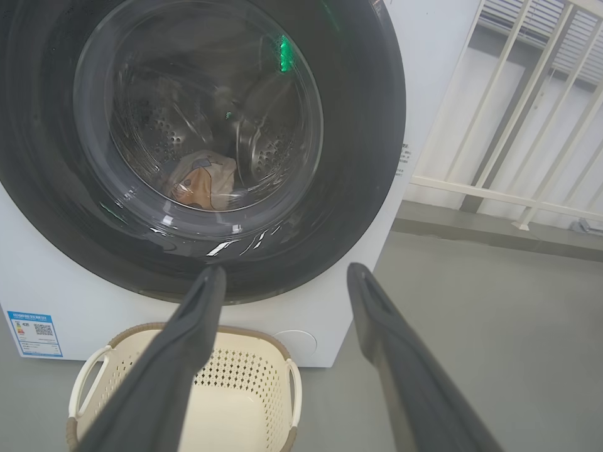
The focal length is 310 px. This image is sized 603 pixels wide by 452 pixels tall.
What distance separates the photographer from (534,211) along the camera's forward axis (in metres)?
1.464

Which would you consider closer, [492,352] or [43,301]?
[43,301]

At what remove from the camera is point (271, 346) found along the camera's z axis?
1.676 feet

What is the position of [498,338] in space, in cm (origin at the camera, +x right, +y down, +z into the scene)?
(54.5, 31.3, 84.7)

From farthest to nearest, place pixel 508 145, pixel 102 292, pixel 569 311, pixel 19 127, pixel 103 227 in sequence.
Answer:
pixel 508 145, pixel 569 311, pixel 102 292, pixel 103 227, pixel 19 127

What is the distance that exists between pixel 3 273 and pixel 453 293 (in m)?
1.105

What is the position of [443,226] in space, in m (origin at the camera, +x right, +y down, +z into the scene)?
(0.638, 0.005, 1.377)

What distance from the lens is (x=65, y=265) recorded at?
1.339 ft

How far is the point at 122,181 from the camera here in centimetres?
39.4

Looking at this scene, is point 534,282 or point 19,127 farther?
point 534,282

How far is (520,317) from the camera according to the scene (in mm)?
962

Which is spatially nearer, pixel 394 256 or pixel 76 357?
pixel 76 357

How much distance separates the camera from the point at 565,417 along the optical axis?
0.658 m

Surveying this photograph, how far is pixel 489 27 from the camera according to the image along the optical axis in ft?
3.632

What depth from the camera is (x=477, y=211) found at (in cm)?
154.7

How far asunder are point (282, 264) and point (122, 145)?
271 mm

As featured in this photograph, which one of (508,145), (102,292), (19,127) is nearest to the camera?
(19,127)

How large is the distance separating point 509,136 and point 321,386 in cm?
132.5

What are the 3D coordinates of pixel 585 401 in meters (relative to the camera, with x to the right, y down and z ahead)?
(0.679, 0.421, 0.711)

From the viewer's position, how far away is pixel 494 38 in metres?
1.133

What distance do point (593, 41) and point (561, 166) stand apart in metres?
0.513

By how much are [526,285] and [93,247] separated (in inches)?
53.78

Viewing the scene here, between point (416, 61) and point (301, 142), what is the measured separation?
0.163 meters
